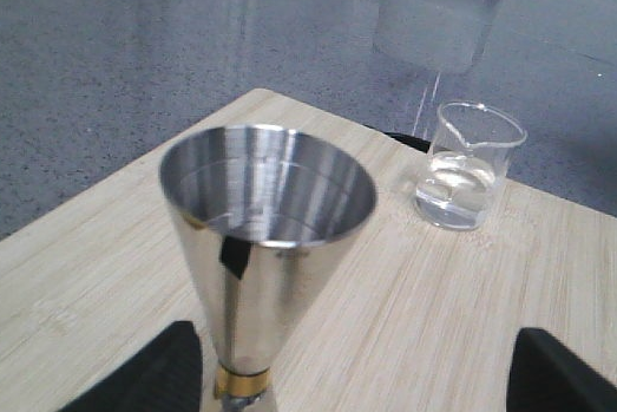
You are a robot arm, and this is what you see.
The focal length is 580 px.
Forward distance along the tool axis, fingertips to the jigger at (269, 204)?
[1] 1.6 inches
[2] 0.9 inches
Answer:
1
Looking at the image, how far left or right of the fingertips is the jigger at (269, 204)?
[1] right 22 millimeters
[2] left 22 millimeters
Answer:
2
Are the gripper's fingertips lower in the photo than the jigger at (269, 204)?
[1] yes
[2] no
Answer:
1
